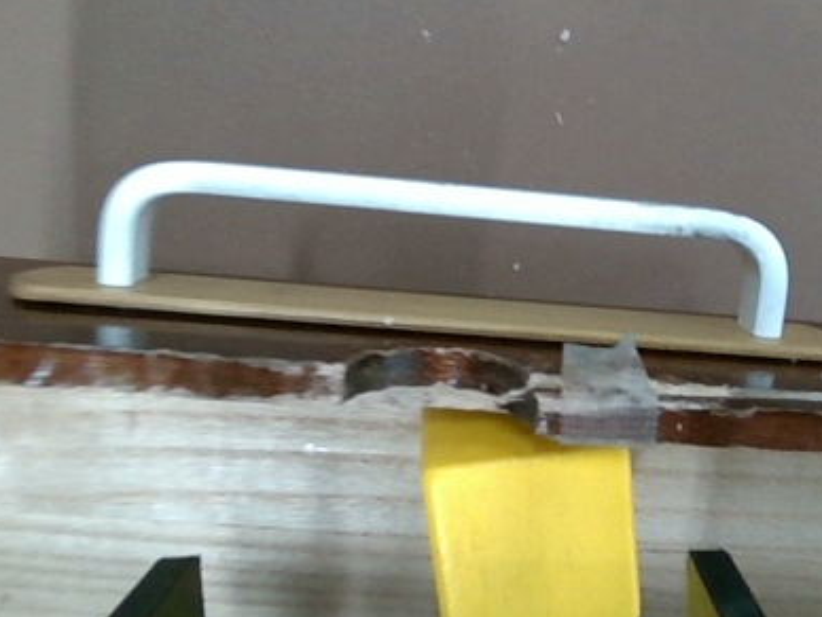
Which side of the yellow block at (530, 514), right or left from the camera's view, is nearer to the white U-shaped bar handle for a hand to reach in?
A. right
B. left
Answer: B
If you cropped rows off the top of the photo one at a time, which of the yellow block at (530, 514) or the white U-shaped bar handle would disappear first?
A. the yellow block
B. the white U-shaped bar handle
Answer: B
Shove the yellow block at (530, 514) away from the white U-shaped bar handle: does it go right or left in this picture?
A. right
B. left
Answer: A
